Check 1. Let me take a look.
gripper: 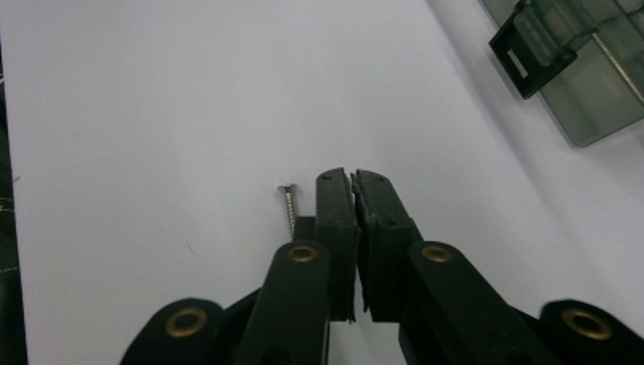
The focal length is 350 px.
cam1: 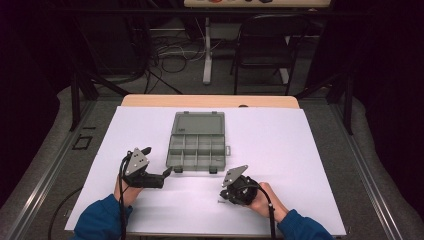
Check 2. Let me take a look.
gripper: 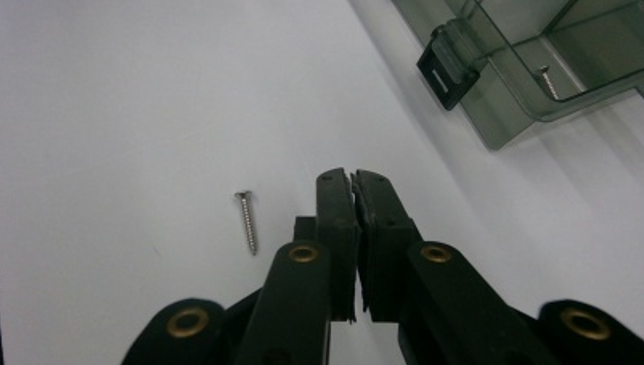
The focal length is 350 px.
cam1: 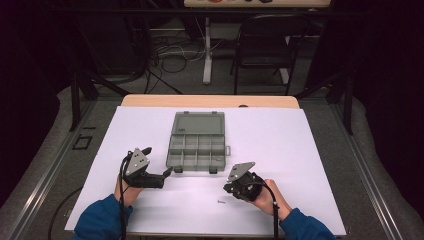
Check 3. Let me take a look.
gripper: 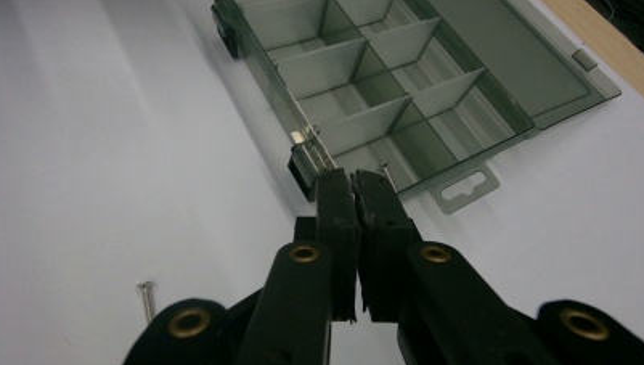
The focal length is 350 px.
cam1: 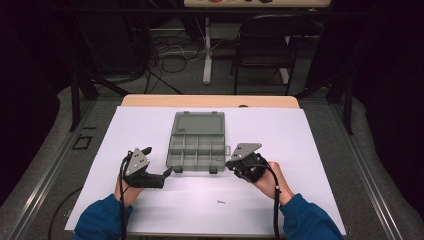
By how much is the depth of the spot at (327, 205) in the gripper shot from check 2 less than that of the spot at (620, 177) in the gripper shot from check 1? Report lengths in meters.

0.042m

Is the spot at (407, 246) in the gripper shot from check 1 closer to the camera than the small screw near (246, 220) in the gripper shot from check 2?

yes

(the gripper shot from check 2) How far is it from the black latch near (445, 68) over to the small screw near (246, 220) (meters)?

0.101m

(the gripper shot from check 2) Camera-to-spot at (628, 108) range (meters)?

0.166m

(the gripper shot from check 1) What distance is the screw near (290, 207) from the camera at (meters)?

0.122m

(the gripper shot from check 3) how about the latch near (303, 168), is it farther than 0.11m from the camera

yes

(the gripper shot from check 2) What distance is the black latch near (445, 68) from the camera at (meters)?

0.142m

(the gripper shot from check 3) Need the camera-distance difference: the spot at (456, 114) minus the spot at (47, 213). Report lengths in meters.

0.074m

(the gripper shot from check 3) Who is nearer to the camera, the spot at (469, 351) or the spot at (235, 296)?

the spot at (469, 351)

